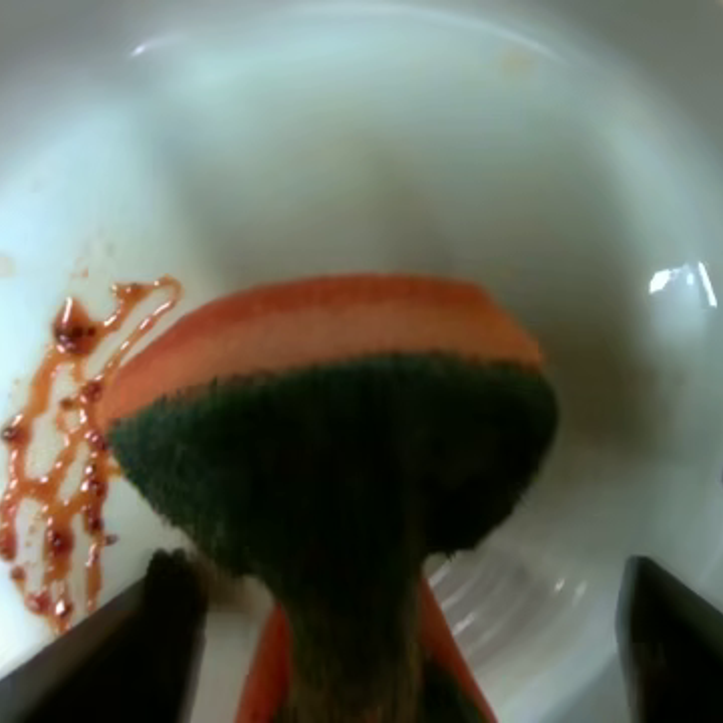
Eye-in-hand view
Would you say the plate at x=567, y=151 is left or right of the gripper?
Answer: Right.
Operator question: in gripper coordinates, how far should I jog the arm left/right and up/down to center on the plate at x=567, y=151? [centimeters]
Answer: It's 3 cm right and 6 cm up.
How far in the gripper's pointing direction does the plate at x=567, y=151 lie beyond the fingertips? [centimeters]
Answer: Estimated 4 cm.
